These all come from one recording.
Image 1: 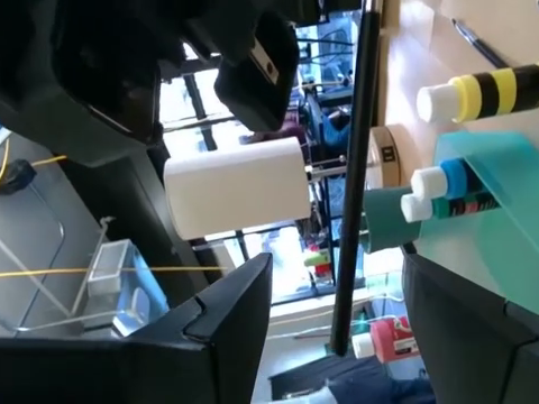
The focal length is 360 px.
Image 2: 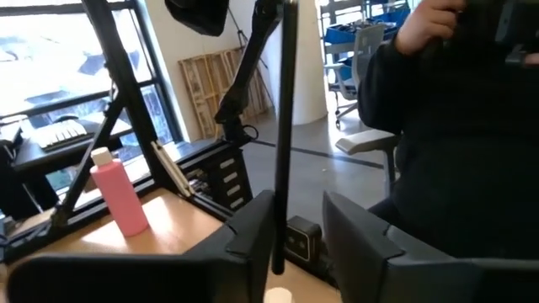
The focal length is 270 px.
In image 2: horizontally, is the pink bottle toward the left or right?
Left
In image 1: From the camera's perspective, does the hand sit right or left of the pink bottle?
Left
